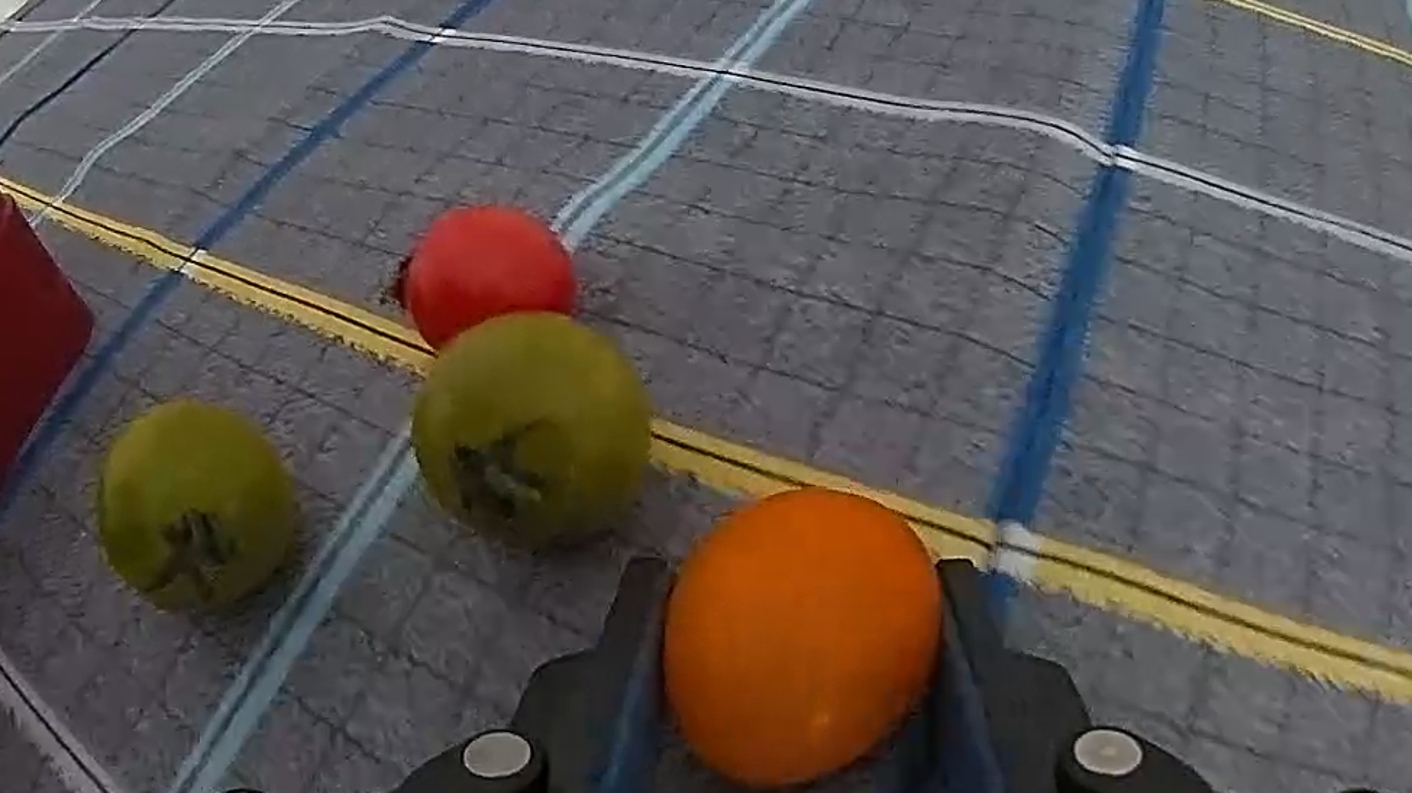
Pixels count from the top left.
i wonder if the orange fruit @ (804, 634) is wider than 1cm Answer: yep
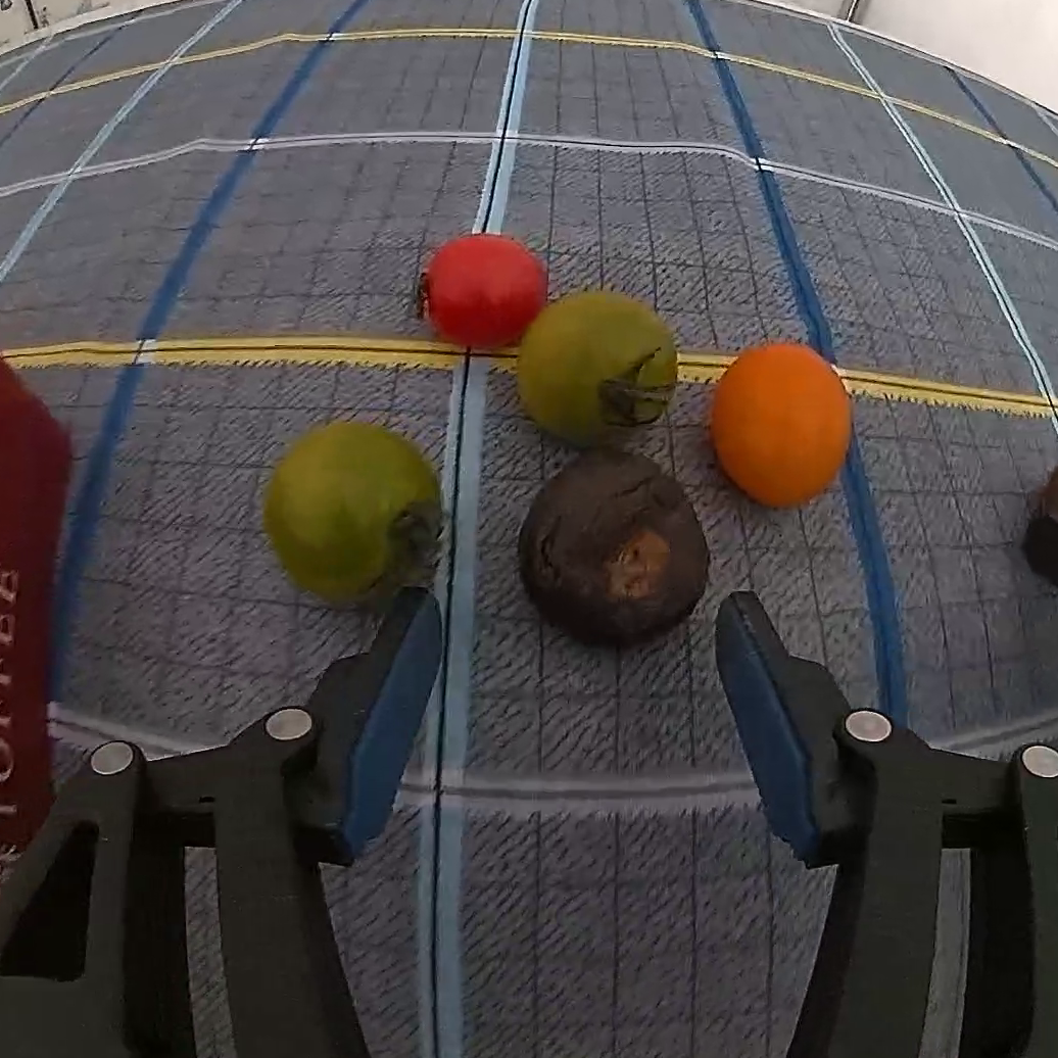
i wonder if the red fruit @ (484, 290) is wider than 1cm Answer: yep
